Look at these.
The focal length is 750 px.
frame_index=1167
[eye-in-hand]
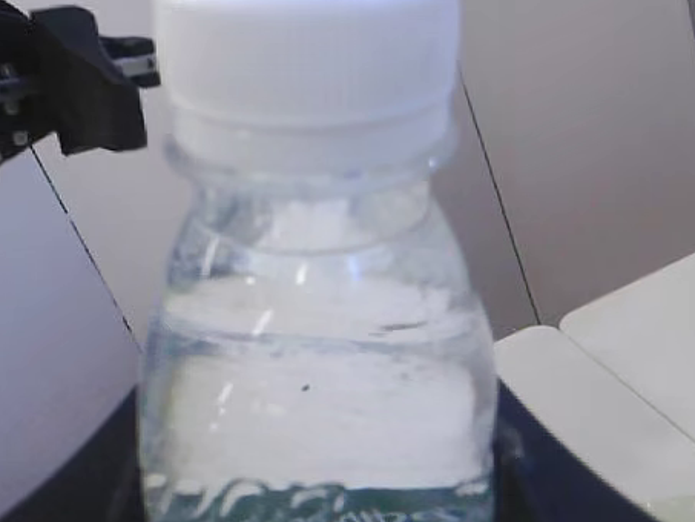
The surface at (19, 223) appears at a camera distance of 3.8 ft.
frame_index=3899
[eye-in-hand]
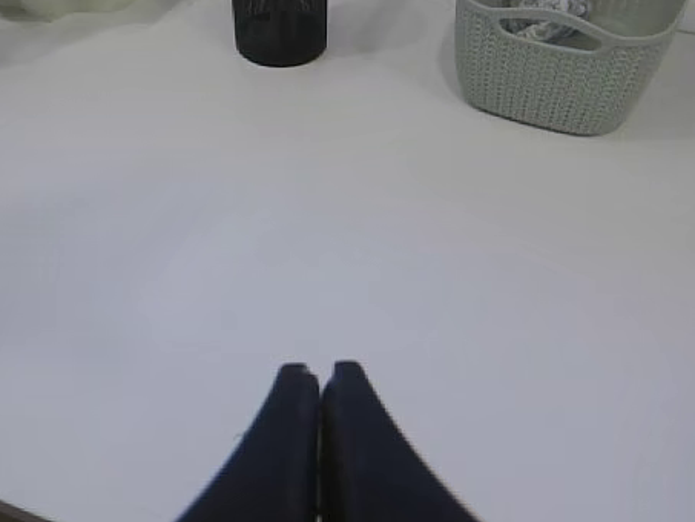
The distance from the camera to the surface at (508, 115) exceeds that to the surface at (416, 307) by 0.4 ft.
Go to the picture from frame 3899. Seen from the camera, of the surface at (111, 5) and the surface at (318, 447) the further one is the surface at (111, 5).
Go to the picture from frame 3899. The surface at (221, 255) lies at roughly 1.5 ft from the camera.
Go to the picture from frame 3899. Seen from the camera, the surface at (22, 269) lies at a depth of 1.5 ft.
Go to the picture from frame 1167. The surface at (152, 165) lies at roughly 3.9 ft from the camera.
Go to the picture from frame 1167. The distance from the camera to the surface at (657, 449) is 2.3 ft.
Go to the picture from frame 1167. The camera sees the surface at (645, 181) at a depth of 4.4 ft.
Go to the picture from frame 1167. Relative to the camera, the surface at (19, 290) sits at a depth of 4.0 ft.
